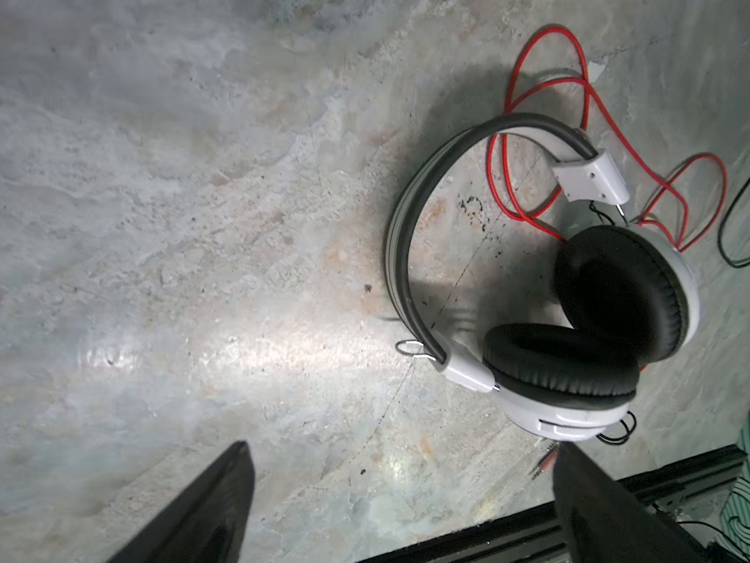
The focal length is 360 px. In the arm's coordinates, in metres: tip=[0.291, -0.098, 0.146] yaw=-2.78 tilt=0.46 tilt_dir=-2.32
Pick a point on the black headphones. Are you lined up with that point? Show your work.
Black headphones: at (560, 375)
Spot straight below the gripper: (303, 283)
Gap right in the image ≈ 0.136 m
Gap up in the image ≈ -0.049 m
Image right, in the arm's axes = (cos(yaw), sin(yaw)) = (cos(-2.78), sin(-2.78)) = (-0.935, -0.354)
Image up, in the arm's axes = (-sin(yaw), cos(yaw)) = (0.354, -0.935)
Move = gap right × image right + gap up × image up = 0.136 × (-0.935, -0.354) + (-0.049) × (0.354, -0.935) = (-0.145, -0.002) m
Goal = tip + move = (0.291, -0.098) + (-0.145, -0.002) = (0.146, -0.100) m
Length of the move = √((-0.145)² + (-0.002)²) = 0.145 m
Lined up (within 0.02 m)? 0.145 ≥ 0.02, so no
